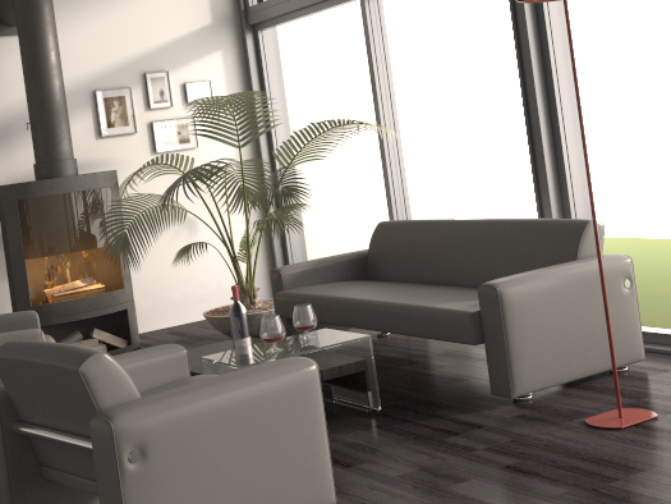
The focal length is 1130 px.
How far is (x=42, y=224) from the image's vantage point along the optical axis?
24.1 feet

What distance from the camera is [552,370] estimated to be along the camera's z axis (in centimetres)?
518

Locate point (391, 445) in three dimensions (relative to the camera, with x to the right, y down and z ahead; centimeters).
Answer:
(22, 78, 469)

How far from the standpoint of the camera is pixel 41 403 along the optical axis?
3.80 m

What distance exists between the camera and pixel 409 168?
9734 millimetres

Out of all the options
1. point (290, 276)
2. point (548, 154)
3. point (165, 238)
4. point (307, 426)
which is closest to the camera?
point (307, 426)

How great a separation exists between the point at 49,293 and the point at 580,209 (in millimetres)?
3506

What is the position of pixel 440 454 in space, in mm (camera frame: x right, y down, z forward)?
(399, 774, 4490)

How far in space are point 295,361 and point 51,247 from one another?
12.8 feet

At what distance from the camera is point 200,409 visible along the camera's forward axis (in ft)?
11.7

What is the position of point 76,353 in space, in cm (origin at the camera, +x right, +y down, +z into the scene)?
(-81, 32, 355)

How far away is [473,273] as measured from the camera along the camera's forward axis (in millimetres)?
6089

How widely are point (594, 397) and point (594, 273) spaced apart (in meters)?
0.59

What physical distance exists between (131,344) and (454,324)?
11.1 ft

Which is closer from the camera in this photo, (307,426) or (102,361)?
(102,361)

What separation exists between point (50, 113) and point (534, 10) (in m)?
3.25

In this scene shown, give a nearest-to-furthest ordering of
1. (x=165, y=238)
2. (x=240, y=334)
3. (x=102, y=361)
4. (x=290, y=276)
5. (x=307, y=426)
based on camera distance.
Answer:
1. (x=102, y=361)
2. (x=307, y=426)
3. (x=240, y=334)
4. (x=290, y=276)
5. (x=165, y=238)

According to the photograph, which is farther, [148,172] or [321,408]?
[148,172]

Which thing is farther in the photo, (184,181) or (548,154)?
(184,181)

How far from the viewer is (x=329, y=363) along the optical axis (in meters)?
5.21

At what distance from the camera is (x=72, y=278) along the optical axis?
308 inches

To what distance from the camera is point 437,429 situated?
4857 mm

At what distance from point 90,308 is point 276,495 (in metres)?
4.02
